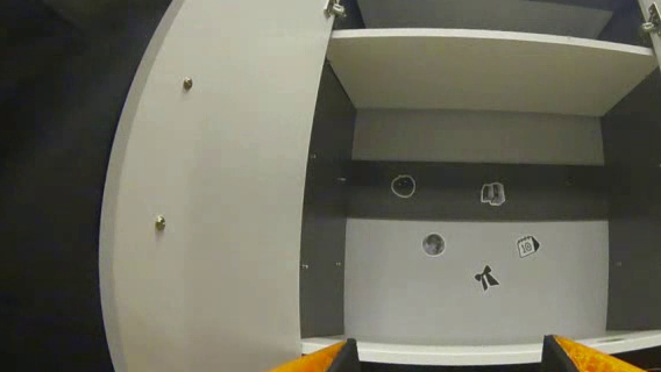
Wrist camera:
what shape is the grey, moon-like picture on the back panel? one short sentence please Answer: it's round.
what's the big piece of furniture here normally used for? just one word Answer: storage
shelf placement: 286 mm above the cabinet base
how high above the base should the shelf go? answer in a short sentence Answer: it should go 286 mm above the cabinet base.
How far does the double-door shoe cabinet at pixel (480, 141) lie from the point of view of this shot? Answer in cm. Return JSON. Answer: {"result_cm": 57.6}
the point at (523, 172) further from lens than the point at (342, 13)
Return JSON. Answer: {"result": true}
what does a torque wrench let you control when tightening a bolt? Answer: how much torque is applied
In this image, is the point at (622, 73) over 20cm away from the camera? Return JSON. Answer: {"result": true}
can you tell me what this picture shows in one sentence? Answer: it shows an open white and dark grey cabinet with a shelf and a few small black and white pictures on its back panel, with orange gripper tips at the bottom edge.
